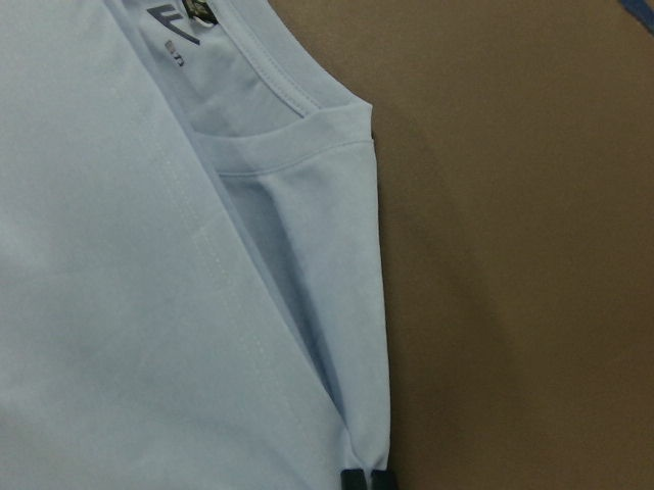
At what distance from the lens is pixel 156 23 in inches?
9.03

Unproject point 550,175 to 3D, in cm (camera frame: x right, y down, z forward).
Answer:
(9.6, -3.0, 20.4)

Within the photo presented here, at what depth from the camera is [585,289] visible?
0.639 ft

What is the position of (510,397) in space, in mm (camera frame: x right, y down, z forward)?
(73, 62, 190)

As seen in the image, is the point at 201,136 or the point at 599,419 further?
the point at 201,136

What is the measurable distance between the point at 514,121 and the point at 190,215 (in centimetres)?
14.8

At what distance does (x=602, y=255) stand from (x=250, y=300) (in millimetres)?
147

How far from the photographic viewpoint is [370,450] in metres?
0.164

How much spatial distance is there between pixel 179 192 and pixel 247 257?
0.044 meters

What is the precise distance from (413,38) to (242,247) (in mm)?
124

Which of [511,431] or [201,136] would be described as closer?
[511,431]

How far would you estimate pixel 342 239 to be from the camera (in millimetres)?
198

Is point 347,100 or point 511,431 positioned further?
point 347,100

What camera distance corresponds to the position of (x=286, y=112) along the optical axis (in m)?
0.215

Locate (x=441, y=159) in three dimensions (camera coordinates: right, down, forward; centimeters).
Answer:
(5.0, -3.7, 20.8)

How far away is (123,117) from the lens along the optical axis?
8.58 inches

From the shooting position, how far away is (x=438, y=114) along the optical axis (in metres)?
0.212

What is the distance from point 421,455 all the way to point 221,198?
0.135 metres

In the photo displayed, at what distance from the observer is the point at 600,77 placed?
0.209 metres

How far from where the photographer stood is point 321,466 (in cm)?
16.7

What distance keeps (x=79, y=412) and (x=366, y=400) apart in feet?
0.382
